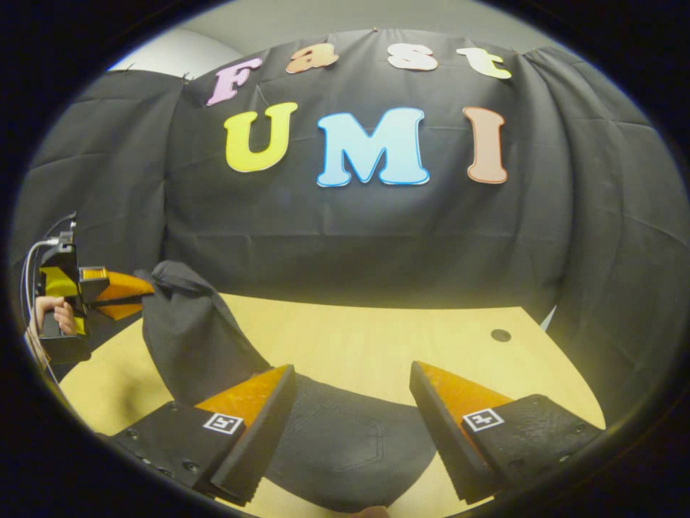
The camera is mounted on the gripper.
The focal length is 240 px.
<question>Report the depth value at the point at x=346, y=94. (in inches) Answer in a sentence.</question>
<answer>The camera is separated from the point at x=346, y=94 by 24.9 inches.</answer>
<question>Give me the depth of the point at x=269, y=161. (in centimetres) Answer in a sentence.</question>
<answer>In camera coordinates, the point at x=269, y=161 has a depth of 76.9 centimetres.</answer>
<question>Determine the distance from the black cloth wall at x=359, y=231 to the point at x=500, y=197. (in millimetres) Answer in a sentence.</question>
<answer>Going straight from the black cloth wall at x=359, y=231 to the point at x=500, y=197 covers 506 millimetres.</answer>
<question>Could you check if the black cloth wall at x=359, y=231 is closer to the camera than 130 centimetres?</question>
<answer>Yes.</answer>
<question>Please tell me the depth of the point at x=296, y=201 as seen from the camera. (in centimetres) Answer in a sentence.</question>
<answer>The distance between the lens and the point at x=296, y=201 is 77.6 centimetres.</answer>
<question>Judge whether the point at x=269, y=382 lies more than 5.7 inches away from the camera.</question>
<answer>No.</answer>
